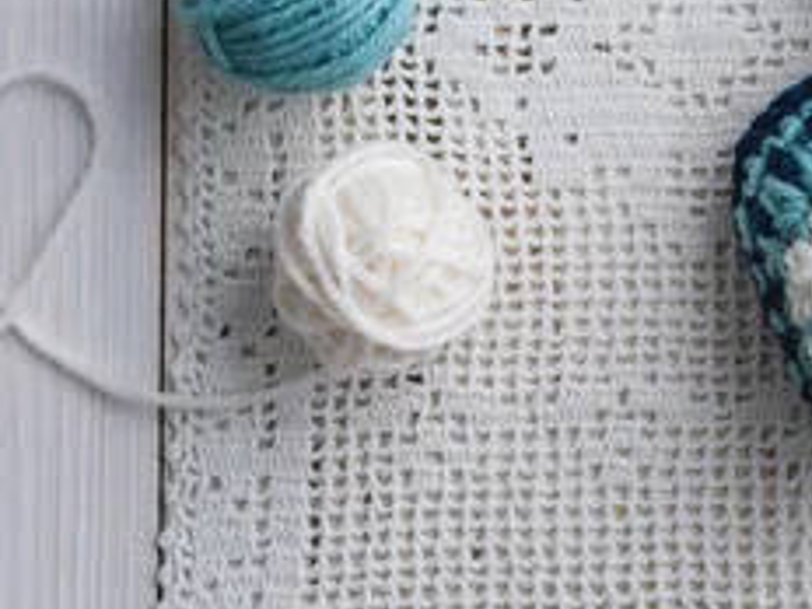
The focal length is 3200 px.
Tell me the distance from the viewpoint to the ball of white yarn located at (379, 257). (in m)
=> around 0.742 meters
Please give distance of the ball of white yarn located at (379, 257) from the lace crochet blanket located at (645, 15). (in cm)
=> around 9.6 centimeters
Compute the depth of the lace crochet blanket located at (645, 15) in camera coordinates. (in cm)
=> around 79.1 centimeters
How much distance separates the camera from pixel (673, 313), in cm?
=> around 78.1 centimeters
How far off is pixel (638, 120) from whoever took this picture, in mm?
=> around 789 millimeters
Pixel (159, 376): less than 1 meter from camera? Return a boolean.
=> true
